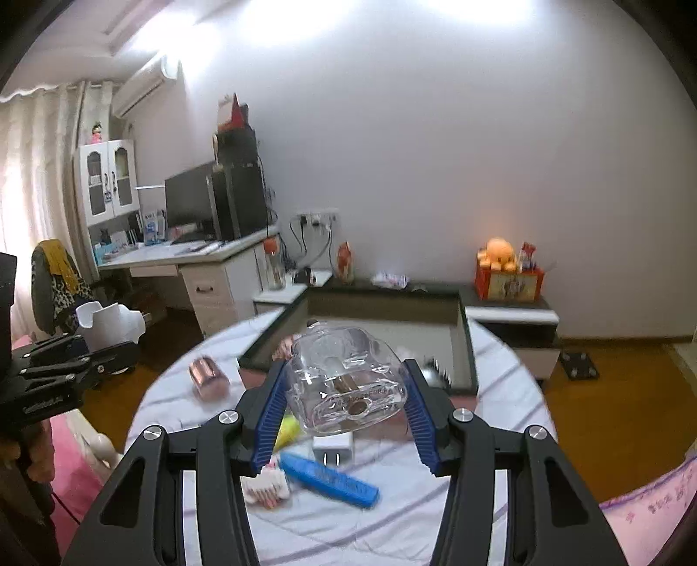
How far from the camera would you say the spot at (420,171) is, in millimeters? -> Close to 1160mm.
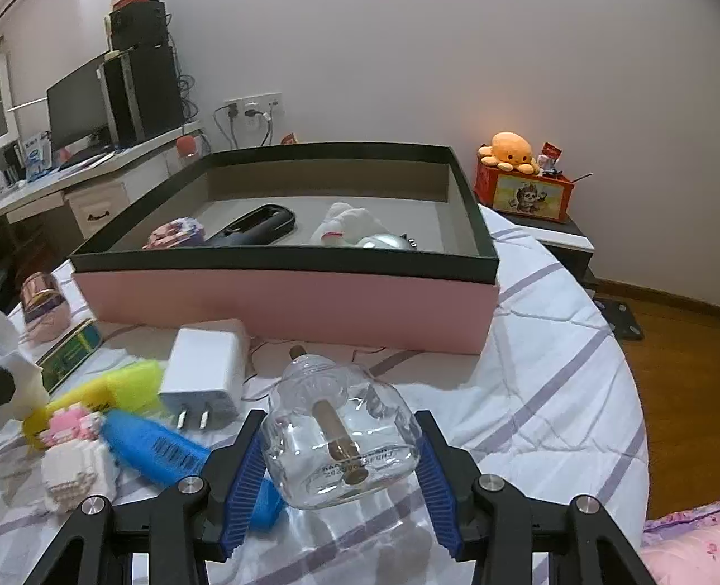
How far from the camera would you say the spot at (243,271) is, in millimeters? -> Close to 166mm.
